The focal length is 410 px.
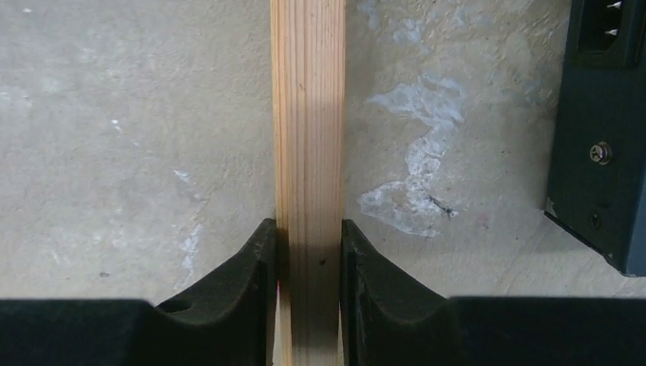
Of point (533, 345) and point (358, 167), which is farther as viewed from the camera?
point (358, 167)

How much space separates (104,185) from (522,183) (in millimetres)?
150

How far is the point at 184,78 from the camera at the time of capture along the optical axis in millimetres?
134

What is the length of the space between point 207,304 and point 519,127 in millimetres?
121

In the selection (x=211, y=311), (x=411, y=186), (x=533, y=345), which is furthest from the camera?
(x=411, y=186)

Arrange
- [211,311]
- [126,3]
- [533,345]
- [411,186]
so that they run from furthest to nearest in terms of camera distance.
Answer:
[411,186]
[126,3]
[211,311]
[533,345]

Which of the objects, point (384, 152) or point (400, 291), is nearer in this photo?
point (400, 291)

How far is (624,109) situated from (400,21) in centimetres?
6.7

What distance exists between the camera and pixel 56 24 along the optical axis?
126mm

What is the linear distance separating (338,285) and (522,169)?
79 millimetres

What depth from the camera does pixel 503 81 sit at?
0.456 ft

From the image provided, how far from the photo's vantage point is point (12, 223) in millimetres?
147

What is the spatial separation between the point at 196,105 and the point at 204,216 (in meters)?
0.040

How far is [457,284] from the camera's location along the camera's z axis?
0.540 ft

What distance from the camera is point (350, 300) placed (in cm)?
10.4

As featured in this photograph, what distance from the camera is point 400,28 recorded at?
0.132 meters

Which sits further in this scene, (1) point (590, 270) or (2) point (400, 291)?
(1) point (590, 270)

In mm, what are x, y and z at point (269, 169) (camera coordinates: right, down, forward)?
(-19, -5, 145)

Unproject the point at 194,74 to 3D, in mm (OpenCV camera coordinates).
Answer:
(-42, -35, 133)

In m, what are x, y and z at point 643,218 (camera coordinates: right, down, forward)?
(0.084, 0.009, 0.109)

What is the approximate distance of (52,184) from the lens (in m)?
0.143

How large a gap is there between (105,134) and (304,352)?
0.322 ft

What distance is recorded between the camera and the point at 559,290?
0.168 metres
